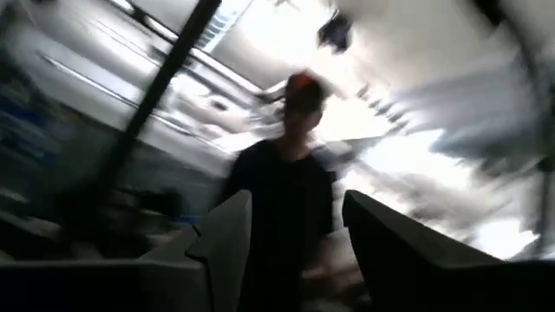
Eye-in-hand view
1. Distance from the surface at x=343, y=29 to the surface at x=492, y=67, in feet? A rough figure will do. Just the number.
4
2. Along the viewing direction, how far away is the surface at x=492, y=67, in feet? A rough figure will do. Just the number.
7
3. how far away is the surface at x=490, y=121 from the camera in this shot
Give it in feet. A rough figure will do. Just the number.
8
